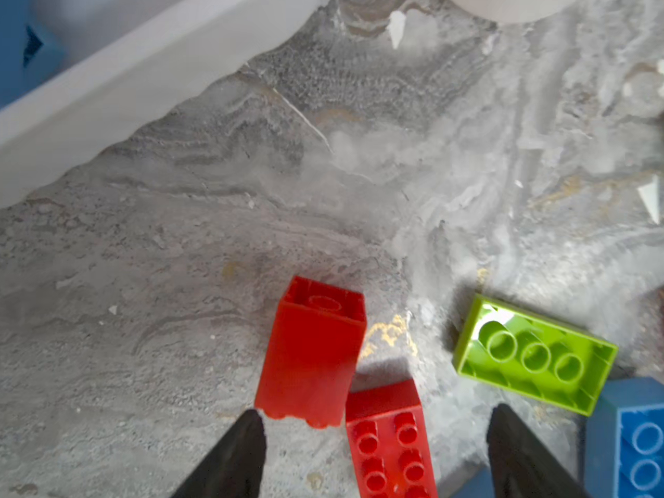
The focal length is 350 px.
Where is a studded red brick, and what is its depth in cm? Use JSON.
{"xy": [391, 457], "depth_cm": 14.4}
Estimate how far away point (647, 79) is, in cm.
14.7
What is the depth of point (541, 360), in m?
0.150
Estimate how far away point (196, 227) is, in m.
0.142
